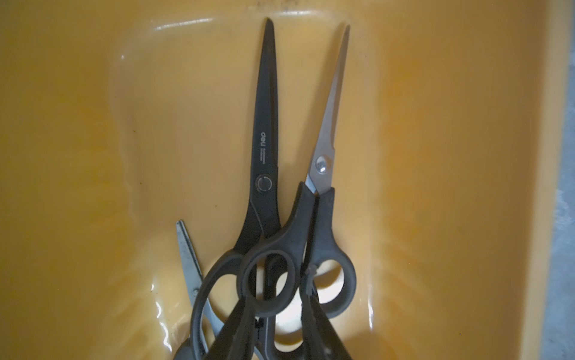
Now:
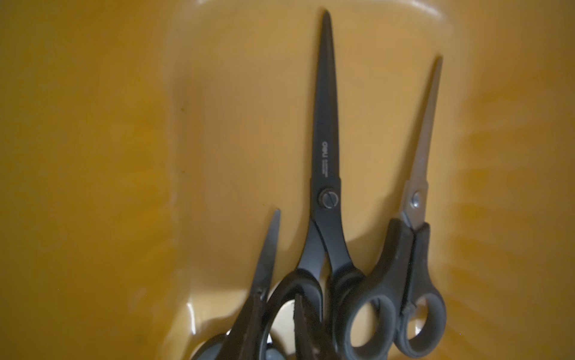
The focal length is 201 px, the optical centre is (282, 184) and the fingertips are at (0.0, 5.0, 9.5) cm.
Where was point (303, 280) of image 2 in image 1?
[236, 254]
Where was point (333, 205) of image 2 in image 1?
[267, 189]
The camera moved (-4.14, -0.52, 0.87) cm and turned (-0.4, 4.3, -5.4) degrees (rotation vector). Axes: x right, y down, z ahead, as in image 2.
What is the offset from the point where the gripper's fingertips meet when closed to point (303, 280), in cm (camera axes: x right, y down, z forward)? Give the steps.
Match in image 1: (236, 254)
Lens distortion: small
Corrected for the turn = (236, 254) rotated by (0.4, -4.3, 5.4) degrees = (213, 248)
Parallax in x = 213 - 303 = -90 px
Pixels from centre = 213 - 282 = -69 px
Depth = (focal length * move right - pixels from centre * move ahead) / parallax = (201 * (-4.14) - (-69) * 0.87) / (-90) = (-832.14 - (-60.03)) / (-90) = -772.11 / (-90) = 8.6 cm
Right of the camera: about 0.9 cm
Down from the camera: about 3.8 cm
From the fingertips = (right, down, depth) - fingertips = (0.9, 3.8, 8.6) - (0.0, 5.0, 9.5) = (0.9, -1.2, -0.9) cm
Between the fingers? maybe
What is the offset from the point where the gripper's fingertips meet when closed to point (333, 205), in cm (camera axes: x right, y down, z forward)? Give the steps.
Match in image 1: (267, 189)
Lens distortion: small
Corrected for the turn = (267, 189) rotated by (0.4, -4.3, 5.4) degrees = (251, 185)
Parallax in x = 251 - 333 = -82 px
Pixels from centre = 251 - 282 = -31 px
Depth = (focal length * move right - pixels from centre * move ahead) / parallax = (201 * (-4.14) - (-31) * 0.87) / (-82) = (-832.14 - (-26.97)) / (-82) = -805.17 / (-82) = 9.8 cm
Right of the camera = (x - centre x) * depth / focal length = (333 - 282) * 9.8 / 201 = 2.5 cm
Down from the camera = (y - centre y) * depth / focal length = (205 - 184) * 9.8 / 201 = 1.0 cm
From the fingertips = (right, down, depth) - fingertips = (2.5, 1.0, 9.8) - (0.0, 5.0, 9.5) = (2.5, -4.0, 0.3) cm
Between the fingers? no
